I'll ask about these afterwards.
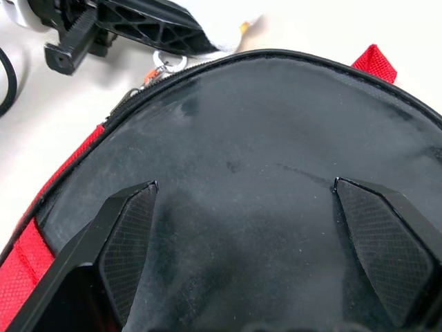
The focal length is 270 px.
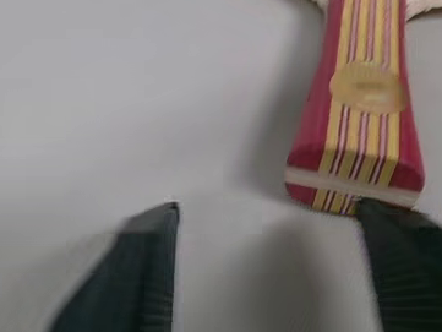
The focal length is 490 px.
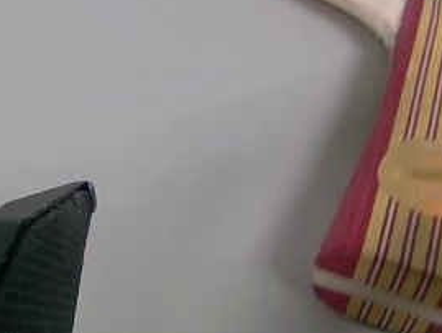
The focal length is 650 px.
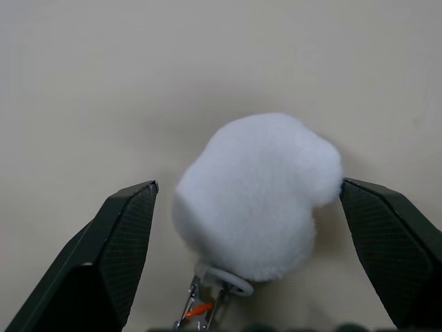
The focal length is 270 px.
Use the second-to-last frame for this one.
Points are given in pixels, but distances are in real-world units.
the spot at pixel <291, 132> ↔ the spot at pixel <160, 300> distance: 5.9 cm
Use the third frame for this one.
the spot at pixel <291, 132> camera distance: 17.3 cm
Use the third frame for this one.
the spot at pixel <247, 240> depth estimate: 15.3 cm
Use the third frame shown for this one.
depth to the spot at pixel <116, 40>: 19.6 cm
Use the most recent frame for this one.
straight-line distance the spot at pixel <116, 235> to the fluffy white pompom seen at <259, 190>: 4.9 cm
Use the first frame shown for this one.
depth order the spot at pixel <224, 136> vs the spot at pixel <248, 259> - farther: the spot at pixel <224, 136>
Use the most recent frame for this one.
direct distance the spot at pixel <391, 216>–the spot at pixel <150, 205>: 6.8 cm
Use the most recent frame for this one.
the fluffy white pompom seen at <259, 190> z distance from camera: 9.5 cm
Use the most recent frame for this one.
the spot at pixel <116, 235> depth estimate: 6.6 cm
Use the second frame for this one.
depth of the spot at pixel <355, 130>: 11.5 cm
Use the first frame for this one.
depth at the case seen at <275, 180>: 11.0 cm
